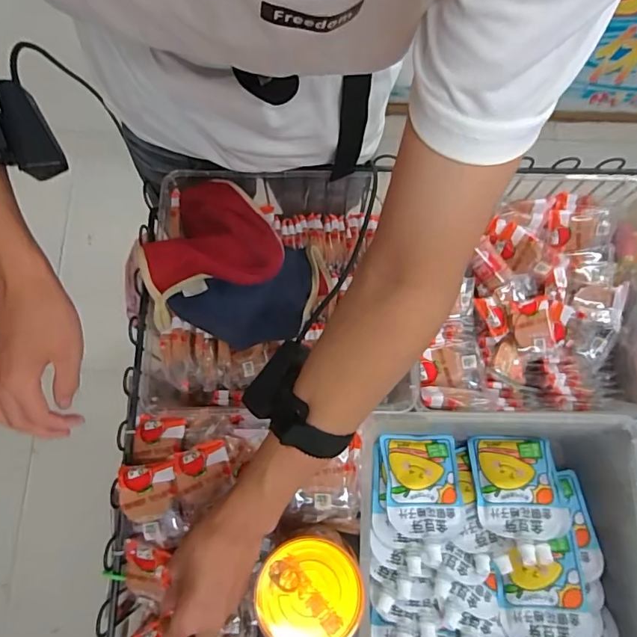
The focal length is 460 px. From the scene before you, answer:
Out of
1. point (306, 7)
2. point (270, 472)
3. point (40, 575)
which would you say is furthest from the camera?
point (40, 575)

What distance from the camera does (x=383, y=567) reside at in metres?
0.526

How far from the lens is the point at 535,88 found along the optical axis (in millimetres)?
207

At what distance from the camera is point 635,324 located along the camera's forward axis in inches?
24.95

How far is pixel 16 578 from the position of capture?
116.7 centimetres

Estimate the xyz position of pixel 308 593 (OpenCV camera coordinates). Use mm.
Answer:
(-9, 248, 406)

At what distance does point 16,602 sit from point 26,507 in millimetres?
231

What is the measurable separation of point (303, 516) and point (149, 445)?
17.7 cm

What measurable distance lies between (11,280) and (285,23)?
27.7 centimetres

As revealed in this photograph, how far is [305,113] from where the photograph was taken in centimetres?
43.9

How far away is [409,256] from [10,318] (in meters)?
0.305

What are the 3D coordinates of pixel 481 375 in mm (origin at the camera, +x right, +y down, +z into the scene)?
(201, 71, 563)

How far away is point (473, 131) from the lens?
0.211 m

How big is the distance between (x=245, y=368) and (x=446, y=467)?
11.16 inches

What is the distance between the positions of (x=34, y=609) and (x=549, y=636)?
1260 mm

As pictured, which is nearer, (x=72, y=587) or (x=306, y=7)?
(x=306, y=7)

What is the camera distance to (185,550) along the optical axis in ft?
1.265

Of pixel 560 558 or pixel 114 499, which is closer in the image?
pixel 114 499

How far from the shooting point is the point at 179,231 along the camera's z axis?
0.574 metres

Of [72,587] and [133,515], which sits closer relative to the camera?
[133,515]

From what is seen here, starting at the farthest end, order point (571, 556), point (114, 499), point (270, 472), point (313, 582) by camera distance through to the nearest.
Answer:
point (571, 556)
point (114, 499)
point (313, 582)
point (270, 472)

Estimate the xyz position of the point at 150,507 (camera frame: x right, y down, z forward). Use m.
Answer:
(-0.164, 0.185, 0.447)

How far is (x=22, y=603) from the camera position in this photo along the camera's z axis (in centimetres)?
116.1
